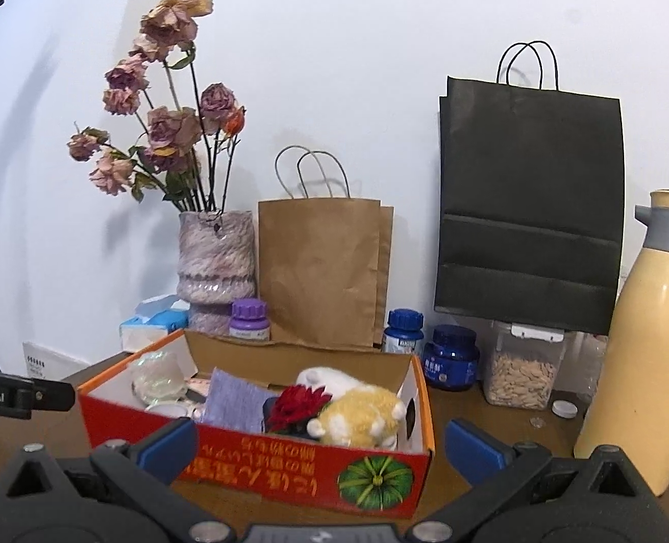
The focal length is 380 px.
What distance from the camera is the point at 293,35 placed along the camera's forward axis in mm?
601

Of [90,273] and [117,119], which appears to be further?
[90,273]

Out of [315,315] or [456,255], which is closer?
[456,255]

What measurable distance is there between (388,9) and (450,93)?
245 mm

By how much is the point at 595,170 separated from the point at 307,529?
1.692 feet

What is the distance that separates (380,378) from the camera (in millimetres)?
470

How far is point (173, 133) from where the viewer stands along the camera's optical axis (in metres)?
0.459

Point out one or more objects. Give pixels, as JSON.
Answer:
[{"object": "yellow thermos", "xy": [653, 341]}]

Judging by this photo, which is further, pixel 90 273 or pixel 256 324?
pixel 90 273

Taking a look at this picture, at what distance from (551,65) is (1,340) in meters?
1.808

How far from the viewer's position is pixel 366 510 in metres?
0.258

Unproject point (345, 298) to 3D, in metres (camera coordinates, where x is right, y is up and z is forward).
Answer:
(0.016, -0.039, 0.546)

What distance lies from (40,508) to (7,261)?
4.560ft

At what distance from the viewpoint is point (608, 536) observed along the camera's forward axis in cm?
3.9

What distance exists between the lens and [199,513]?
0.176ft

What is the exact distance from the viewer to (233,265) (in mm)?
574

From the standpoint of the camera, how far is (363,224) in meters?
0.542

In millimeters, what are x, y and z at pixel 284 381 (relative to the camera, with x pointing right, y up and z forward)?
(-67, -146, 491)
